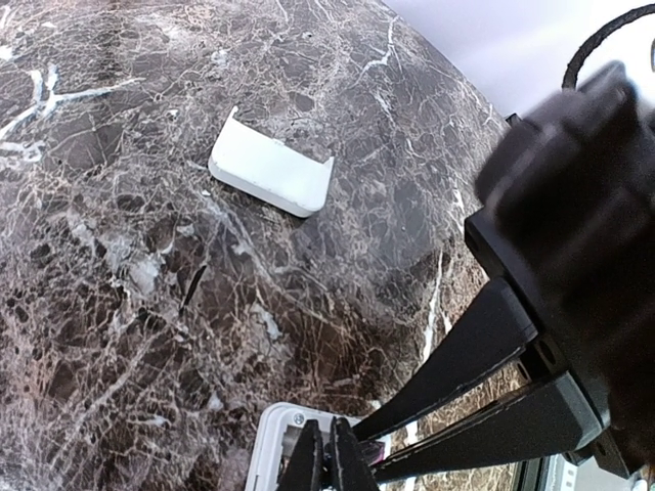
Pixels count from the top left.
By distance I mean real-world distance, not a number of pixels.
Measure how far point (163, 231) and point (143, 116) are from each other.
About 5.7 cm.
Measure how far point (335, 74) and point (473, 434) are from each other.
About 22.8 cm.
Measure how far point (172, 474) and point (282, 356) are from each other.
About 6.1 cm.
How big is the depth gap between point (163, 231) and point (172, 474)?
About 3.2 cm.
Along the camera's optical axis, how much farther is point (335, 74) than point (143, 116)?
About 9.0 cm.
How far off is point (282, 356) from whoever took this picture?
About 13.0 cm.
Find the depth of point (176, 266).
About 12.2 cm.
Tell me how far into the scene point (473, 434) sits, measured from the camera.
About 7.5 cm.
